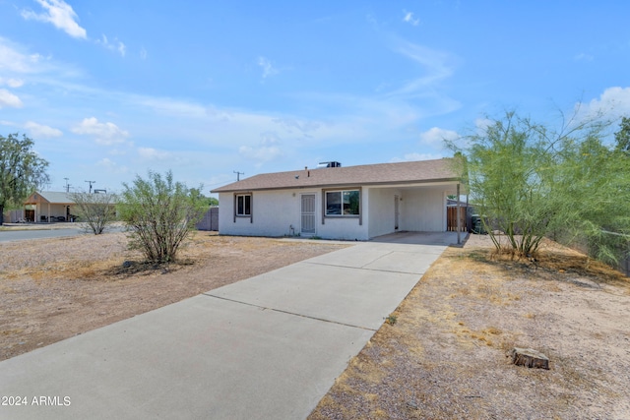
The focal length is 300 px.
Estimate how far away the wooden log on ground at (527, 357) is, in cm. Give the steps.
Edges: (511, 356), (549, 360)
Physical size ≈ 37.5 cm
Size in pixels = sqrt((549 - 511)^2 + (360 - 356)^2) = 38 px
Distance from the camera = focal length * physical size / size in pixels = 300 * 37.5 / 38 = 296.1 cm
